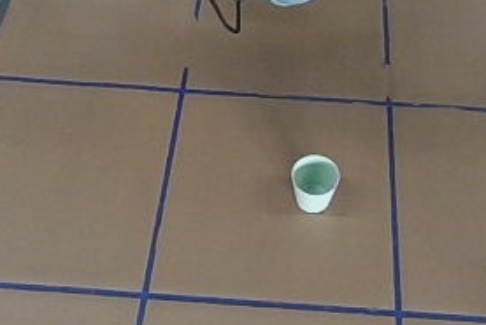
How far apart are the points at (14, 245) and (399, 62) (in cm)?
78.7
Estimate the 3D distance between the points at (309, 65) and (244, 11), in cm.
19.8
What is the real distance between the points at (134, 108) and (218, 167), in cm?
20.9
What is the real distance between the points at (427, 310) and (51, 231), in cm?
62.6
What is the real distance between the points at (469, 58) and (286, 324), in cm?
65.0
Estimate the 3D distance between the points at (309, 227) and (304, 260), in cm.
5.9
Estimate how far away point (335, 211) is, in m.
1.107
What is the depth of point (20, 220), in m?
1.097
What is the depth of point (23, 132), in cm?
119.7
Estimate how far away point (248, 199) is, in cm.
111.8
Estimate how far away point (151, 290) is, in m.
1.030
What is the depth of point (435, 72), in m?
1.283
